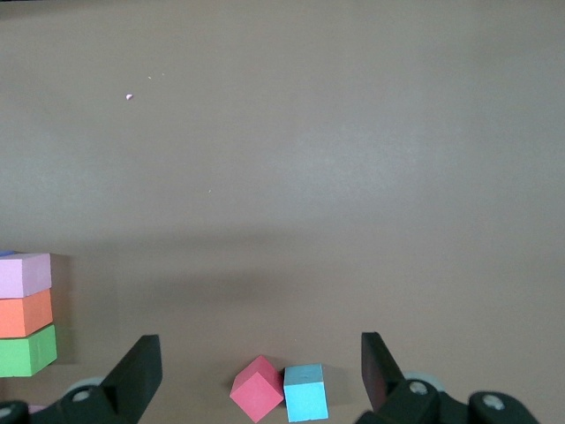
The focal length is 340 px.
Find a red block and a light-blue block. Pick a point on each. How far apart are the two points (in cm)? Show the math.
Red block: at (257, 389), depth ~ 51.7 cm
Light-blue block: at (305, 392), depth ~ 51.8 cm
Offset in the image plane ~ 7.4 cm
Depth offset = 51.8 - 51.7 = 0.1 cm
Distance = sqrt(offset in the image plane**2 + depth offset**2) = sqrt(7.4**2 + 0.1**2) = 7.4 cm
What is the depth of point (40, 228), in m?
0.570
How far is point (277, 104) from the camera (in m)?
0.546
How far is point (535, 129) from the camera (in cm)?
53.5
